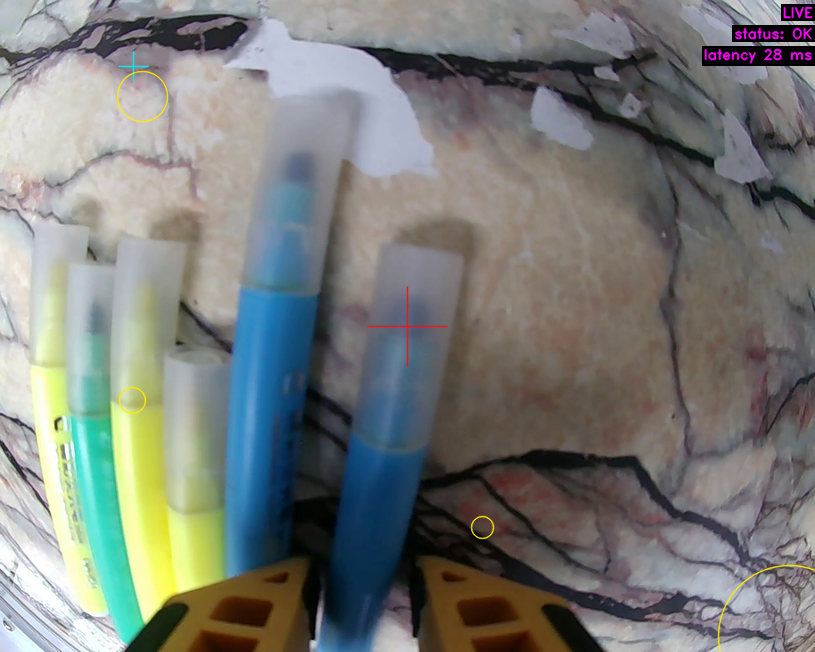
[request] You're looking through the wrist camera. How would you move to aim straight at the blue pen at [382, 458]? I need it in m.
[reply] You point straight at the blue pen at [382, 458] after moving 0.000m to the right and 0.029m up.
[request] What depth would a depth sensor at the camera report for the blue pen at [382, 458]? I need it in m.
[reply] The depth of the blue pen at [382, 458] is 0.075m.
